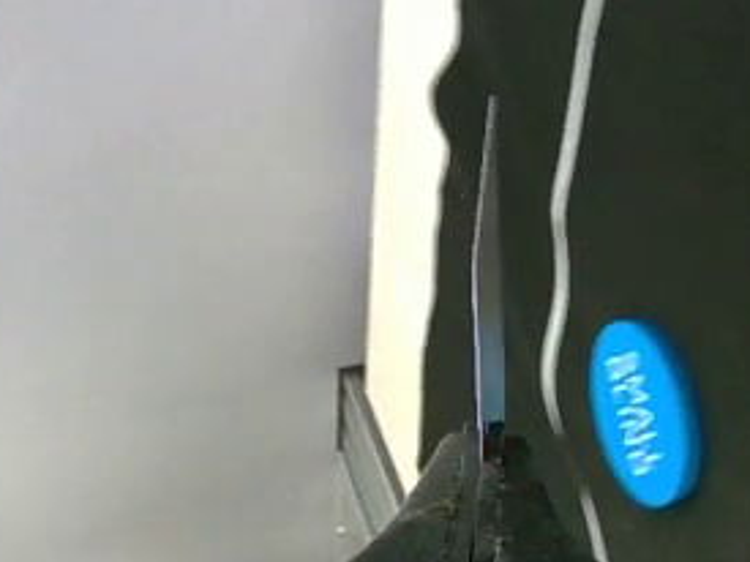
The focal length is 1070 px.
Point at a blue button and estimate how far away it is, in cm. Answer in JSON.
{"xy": [639, 386], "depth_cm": 28.1}
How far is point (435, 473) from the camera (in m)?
0.124
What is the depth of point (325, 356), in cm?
66.8
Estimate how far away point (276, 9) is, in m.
0.498
